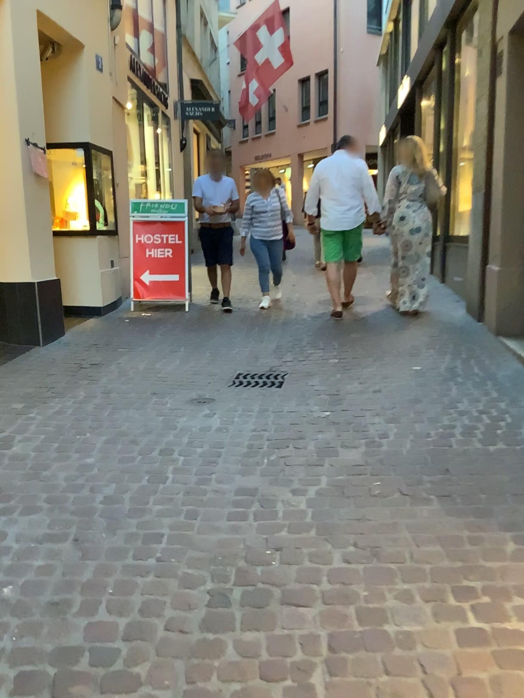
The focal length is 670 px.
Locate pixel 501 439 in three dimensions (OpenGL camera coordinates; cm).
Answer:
(119, -45, -335)

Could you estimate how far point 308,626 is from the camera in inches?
77.7

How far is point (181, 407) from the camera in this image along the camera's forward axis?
13.3 ft

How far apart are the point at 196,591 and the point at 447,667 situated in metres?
0.81

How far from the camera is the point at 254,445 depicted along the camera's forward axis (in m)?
3.43

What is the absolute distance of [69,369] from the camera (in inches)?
193

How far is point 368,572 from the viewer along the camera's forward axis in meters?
2.24

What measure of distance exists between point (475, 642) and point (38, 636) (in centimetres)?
125

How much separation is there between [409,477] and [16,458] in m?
1.86

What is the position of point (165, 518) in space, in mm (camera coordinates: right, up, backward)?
(-387, -680, -2676)

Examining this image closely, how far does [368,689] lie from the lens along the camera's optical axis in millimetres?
1708

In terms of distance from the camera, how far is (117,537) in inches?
99.1

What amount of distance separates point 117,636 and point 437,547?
1.13 meters

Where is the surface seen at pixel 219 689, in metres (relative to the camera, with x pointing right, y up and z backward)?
(-0.11, -0.89, -1.74)

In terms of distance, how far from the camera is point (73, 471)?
122 inches

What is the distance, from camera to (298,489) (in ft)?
9.53

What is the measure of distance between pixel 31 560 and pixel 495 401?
272 cm

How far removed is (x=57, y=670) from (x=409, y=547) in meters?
1.24
